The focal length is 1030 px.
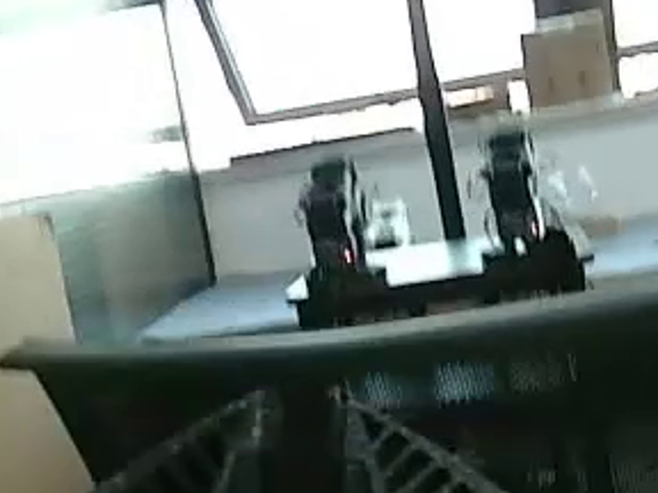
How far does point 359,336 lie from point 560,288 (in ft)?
2.443

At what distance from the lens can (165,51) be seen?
236.7 centimetres

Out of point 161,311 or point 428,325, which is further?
point 161,311

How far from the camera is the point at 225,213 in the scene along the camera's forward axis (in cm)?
246.6

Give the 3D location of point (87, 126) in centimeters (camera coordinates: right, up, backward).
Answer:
(-44.6, 22.2, -193.0)

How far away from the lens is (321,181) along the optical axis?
4.420 feet

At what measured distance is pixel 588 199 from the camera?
224.7 cm

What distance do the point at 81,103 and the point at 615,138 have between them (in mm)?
1130

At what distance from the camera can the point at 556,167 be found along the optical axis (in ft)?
7.338

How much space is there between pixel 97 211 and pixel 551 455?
138.8cm

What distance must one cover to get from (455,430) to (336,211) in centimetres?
69.7

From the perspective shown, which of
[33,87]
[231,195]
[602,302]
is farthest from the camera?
[231,195]

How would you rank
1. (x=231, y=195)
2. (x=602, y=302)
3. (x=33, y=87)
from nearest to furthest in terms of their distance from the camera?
(x=602, y=302) → (x=33, y=87) → (x=231, y=195)

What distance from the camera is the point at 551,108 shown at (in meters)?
2.251

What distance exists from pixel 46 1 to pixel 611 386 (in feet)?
4.898

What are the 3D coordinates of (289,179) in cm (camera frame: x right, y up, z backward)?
(-9.4, 15.9, -242.8)

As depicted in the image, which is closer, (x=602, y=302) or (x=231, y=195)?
(x=602, y=302)

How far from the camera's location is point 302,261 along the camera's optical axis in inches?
96.48

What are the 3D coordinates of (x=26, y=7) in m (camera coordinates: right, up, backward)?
(-0.514, 0.406, -1.778)

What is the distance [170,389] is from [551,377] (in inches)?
9.08

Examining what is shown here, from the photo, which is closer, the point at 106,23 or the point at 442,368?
the point at 442,368

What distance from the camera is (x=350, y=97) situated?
2.502m

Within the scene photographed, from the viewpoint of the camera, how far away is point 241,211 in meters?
2.460
